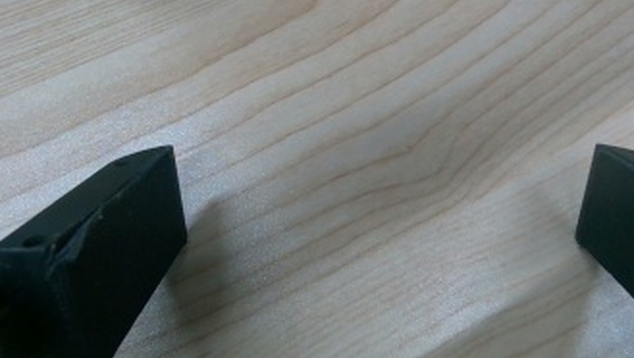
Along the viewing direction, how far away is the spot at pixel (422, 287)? Roughly 10.6 centimeters.
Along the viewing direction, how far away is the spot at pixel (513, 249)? Roughly 10.8 centimeters.
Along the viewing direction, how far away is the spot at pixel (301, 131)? Roughly 12.3 centimeters.
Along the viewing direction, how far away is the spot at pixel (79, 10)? Roughly 14.2 centimeters.
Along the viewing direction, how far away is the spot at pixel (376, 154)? Roughly 11.9 centimeters.
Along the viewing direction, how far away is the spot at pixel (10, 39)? Roughly 13.9 centimeters.
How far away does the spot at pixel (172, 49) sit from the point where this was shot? About 13.5 centimeters from the camera.
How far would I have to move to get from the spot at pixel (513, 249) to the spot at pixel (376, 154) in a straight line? Close to 4.5 centimeters.
